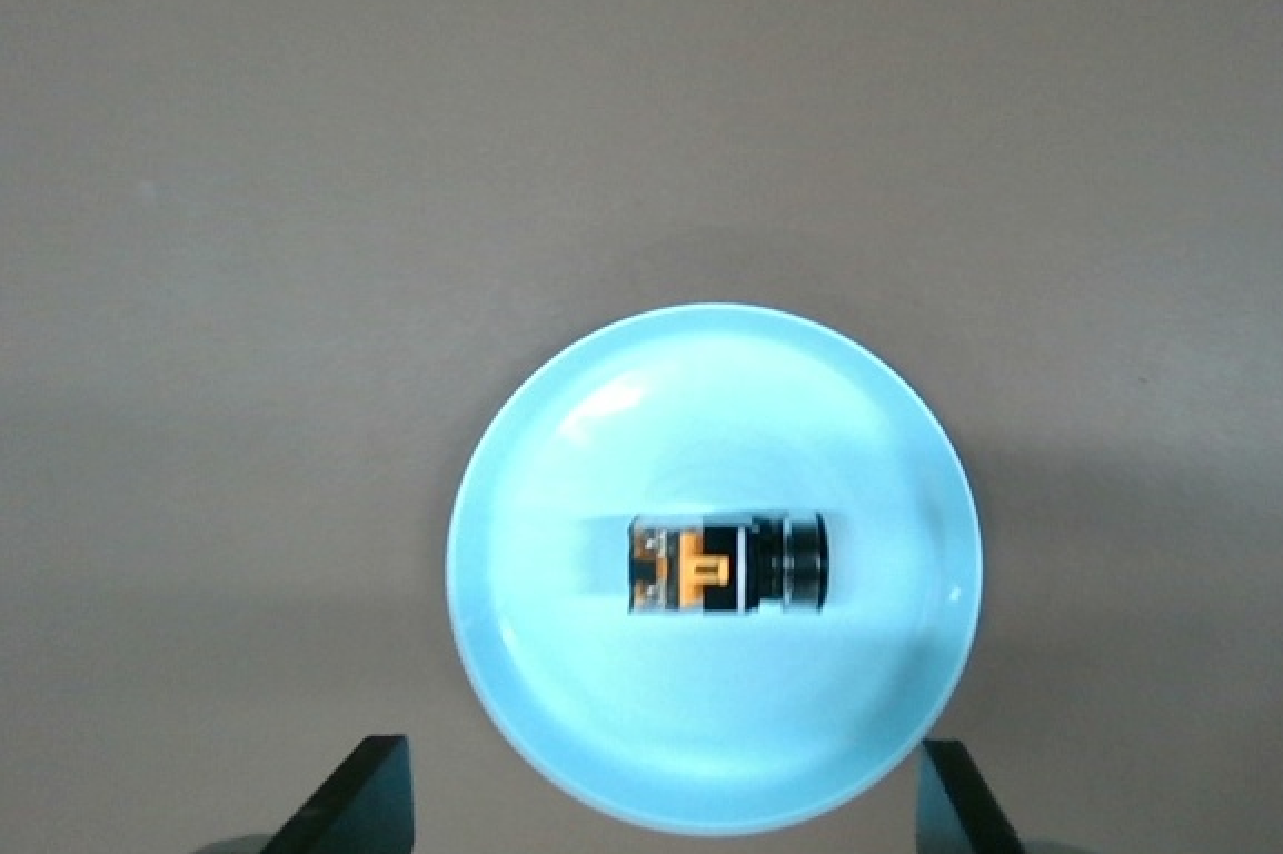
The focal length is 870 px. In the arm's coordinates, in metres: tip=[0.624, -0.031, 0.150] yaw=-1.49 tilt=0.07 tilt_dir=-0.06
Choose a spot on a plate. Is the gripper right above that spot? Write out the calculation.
Plate: pixel (712, 752)
Spot straight below the gripper: (687, 624)
Offset right in the image ≈ 0.007 m
Offset up in the image ≈ -0.048 m
Image right, in the arm's axes = (cos(yaw), sin(yaw)) = (cos(-1.49), sin(-1.49)) = (0.081, -0.997)
Image up, in the arm's axes = (-sin(yaw), cos(yaw)) = (0.997, 0.081)
Move = offset right × image right + offset up × image up = 0.007 × (0.081, -0.997) + (-0.048) × (0.997, 0.081) = (-0.047, -0.011) m
New position = tip + move = (0.624, -0.031) + (-0.047, -0.011) = (0.577, -0.042) m
Length of the move = √((-0.047)² + (-0.011)²) = 0.048 m
Lined up (within 0.02 m)? 0.048 ≥ 0.02, so no
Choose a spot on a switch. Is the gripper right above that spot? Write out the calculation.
Switch: pixel (725, 561)
Spot straight below the gripper: (687, 624)
Offset right in the image ≈ 0.013 m
Offset up in the image ≈ 0.027 m
Image right, in the arm's axes = (cos(yaw), sin(yaw)) = (cos(-1.49), sin(-1.49)) = (0.081, -0.997)
Image up, in the arm's axes = (-sin(yaw), cos(yaw)) = (0.997, 0.081)
Move = offset right × image right + offset up × image up = 0.013 × (0.081, -0.997) + 0.027 × (0.997, 0.081) = (0.028, -0.011) m
New position = tip + move = (0.624, -0.031) + (0.028, -0.011) = (0.652, -0.042) m
Length of the move = √(0.028² + (-0.011)²) = 0.030 m
Lined up (within 0.02 m)? 0.030 ≥ 0.02, so no
